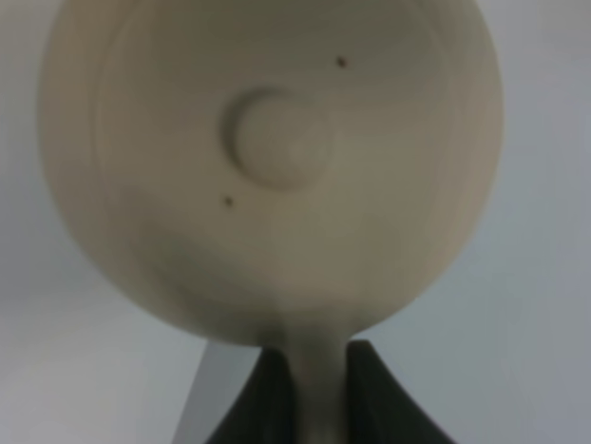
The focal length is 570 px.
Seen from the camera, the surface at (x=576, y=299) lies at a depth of 30.5 cm.
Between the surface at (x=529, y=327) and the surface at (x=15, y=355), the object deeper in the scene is the surface at (x=529, y=327).
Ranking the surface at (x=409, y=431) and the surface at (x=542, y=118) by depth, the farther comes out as the surface at (x=542, y=118).
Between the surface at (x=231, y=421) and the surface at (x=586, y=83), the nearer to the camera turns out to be the surface at (x=231, y=421).
